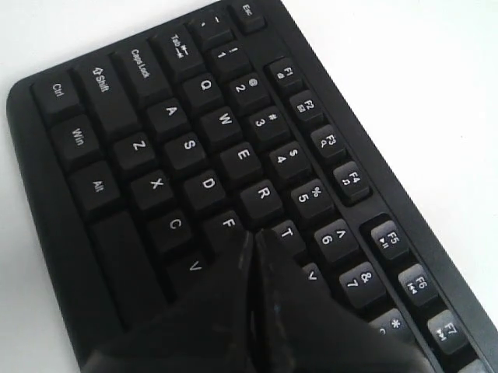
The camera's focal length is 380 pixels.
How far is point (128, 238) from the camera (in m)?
0.15
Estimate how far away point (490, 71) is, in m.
0.21
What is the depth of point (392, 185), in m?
0.16
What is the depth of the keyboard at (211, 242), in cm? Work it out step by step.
True size: about 14.2 cm
Endpoints: (59, 302), (391, 173)
Apparent size = sqrt((391 - 59)^2 + (302 - 173)^2) = 356 px
Depth = focal length * true size / apparent size = 380 * 14.2 / 356 = 15.2 cm
